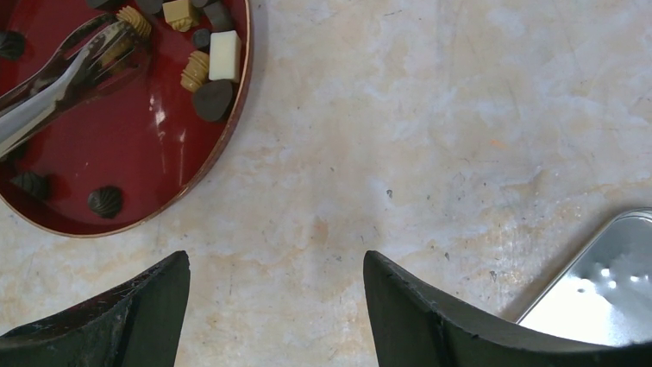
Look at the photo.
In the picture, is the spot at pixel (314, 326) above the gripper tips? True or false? false
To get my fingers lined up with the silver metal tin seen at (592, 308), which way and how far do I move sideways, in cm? right by 18.7 centimetres
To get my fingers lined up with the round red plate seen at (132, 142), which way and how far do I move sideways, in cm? left by 13.0 centimetres
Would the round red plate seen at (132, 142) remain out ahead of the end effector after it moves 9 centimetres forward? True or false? true
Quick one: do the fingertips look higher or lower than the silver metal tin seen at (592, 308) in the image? higher
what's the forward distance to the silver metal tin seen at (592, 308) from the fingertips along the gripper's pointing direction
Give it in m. 0.015 metres
